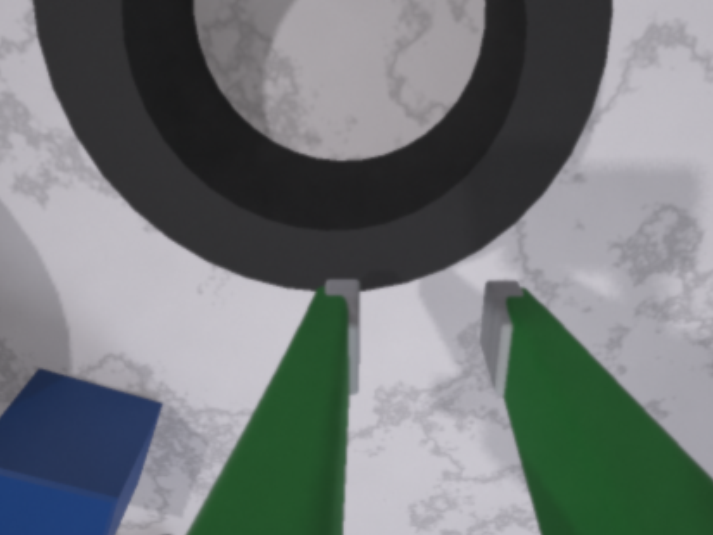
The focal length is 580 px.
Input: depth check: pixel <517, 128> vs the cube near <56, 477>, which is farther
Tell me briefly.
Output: The more distant is the cube near <56, 477>.
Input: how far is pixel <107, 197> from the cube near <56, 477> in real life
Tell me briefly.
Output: roughly 8.4 cm
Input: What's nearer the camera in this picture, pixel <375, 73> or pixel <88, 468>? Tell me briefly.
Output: Pixel <375, 73> is nearer the lens.
